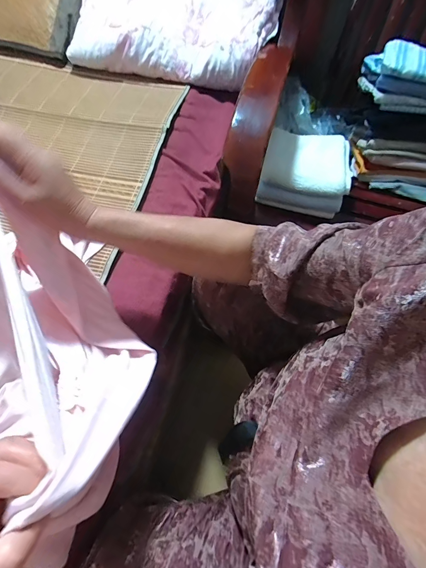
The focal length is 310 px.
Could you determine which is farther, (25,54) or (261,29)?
(25,54)

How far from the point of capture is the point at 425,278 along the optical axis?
0.204 metres

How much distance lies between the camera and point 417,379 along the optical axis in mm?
211

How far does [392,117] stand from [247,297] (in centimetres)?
57.7

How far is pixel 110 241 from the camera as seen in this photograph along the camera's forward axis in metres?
0.372

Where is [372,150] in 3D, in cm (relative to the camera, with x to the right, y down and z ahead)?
(37.9, -31.8, 73.5)

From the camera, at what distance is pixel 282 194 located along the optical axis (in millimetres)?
687

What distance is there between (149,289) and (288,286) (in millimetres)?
245

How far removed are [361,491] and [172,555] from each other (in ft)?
0.863

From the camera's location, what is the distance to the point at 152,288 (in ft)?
1.642

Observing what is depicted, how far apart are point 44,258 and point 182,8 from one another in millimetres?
690

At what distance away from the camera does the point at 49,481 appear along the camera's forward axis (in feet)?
0.677

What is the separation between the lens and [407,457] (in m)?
0.202

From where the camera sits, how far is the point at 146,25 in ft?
2.194

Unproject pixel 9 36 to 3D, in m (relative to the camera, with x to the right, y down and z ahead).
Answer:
(-0.498, -0.606, 0.756)

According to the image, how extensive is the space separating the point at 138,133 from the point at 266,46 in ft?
1.160

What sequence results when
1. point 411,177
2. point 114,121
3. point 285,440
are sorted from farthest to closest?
point 411,177
point 114,121
point 285,440

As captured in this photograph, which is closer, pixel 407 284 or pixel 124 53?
pixel 407 284

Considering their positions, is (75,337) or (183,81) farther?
(183,81)

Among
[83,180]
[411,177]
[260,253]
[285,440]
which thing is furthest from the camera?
[411,177]

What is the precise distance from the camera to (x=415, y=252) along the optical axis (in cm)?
22.2

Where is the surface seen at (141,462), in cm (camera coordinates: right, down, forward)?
(-12.0, 30.1, 52.1)

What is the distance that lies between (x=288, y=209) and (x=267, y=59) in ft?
1.063
